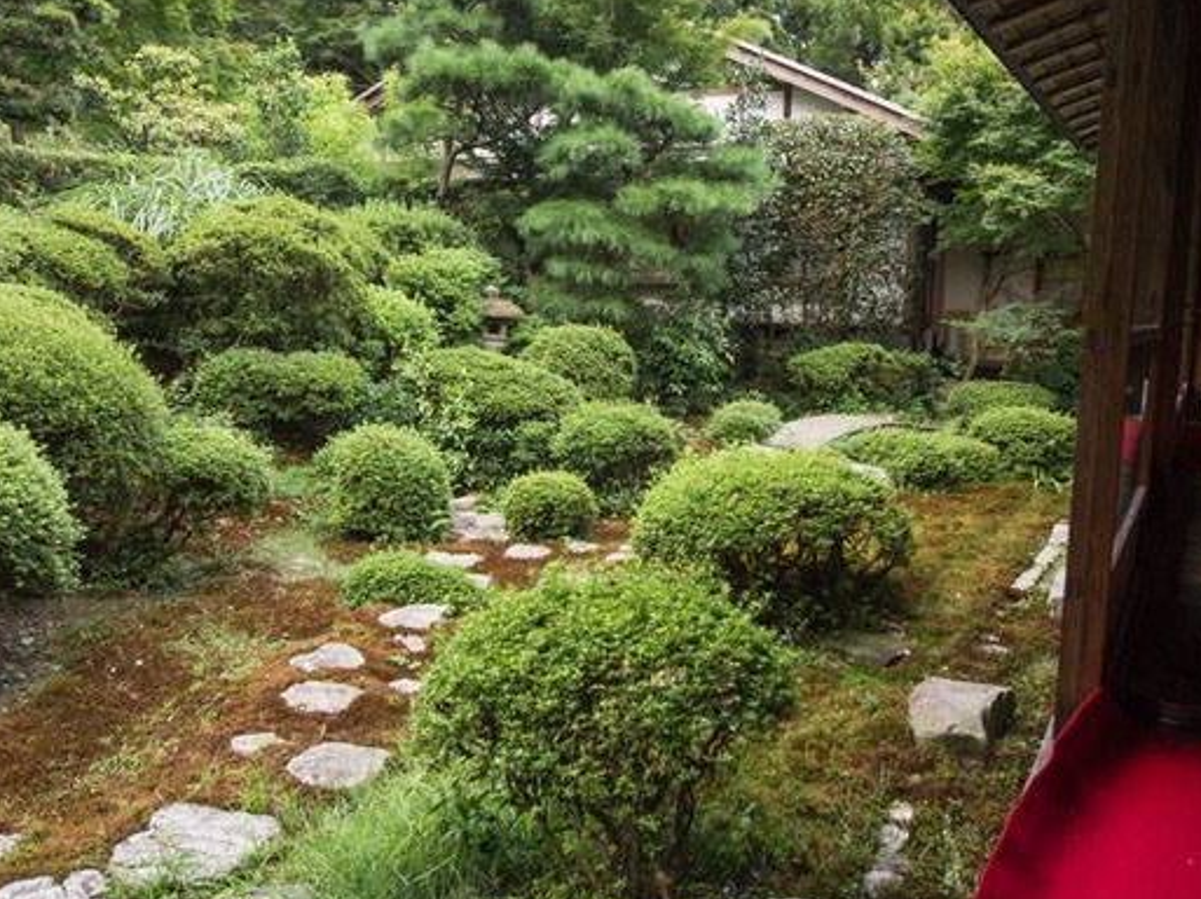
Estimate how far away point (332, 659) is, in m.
4.277
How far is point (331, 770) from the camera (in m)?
3.367
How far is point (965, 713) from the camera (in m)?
3.204
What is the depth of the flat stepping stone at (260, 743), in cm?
350.4
